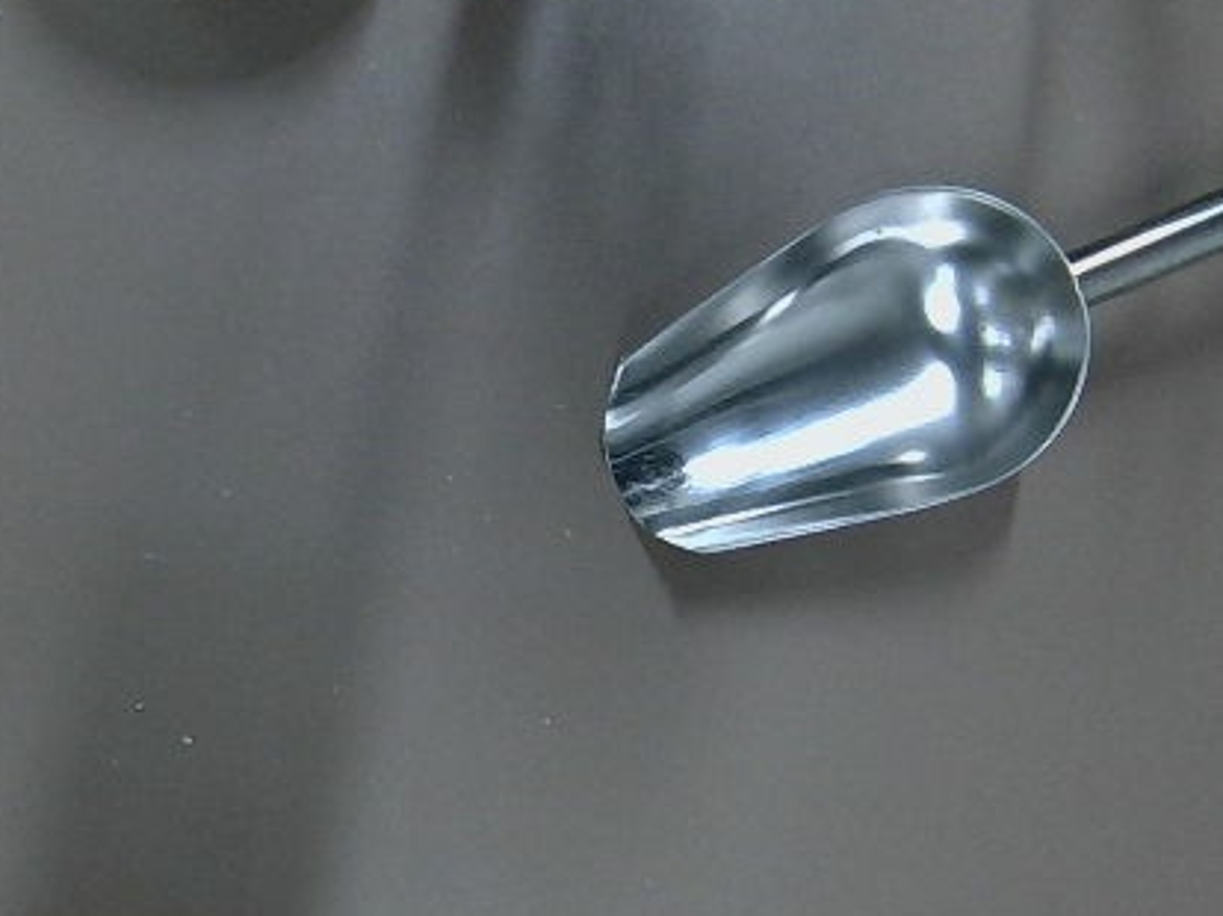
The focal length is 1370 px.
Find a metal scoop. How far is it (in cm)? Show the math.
Location: (855, 370)
Edges: (934, 186), (1049, 445)
Size in the image = sqrt((1049 - 934)**2 + (445 - 186)**2) = 283 px
True size ~ 8.8 cm
Distance from the camera = focal length * true size / size in the image = 1370 * 8.8 / 283 = 42.6 cm
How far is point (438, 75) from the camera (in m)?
0.470
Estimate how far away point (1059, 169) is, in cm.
46.2
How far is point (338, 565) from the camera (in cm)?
45.4
